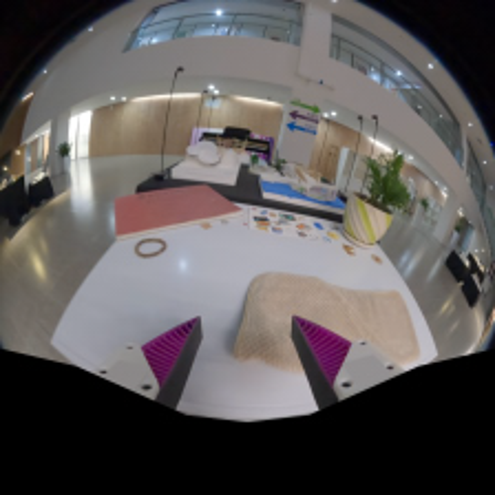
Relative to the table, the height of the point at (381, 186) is 21.6 cm.
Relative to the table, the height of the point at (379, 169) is 26.5 cm.
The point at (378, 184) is 21.5 cm above the table.
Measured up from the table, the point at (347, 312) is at 2.6 cm.
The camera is 25.4 cm above the table.
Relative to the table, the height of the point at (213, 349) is 0.0 cm.
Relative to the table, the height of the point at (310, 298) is 2.5 cm.
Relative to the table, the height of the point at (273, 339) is 3.0 cm.
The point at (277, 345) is 3.0 cm above the table.
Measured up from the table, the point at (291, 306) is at 2.2 cm.
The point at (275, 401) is 0.0 cm above the table.
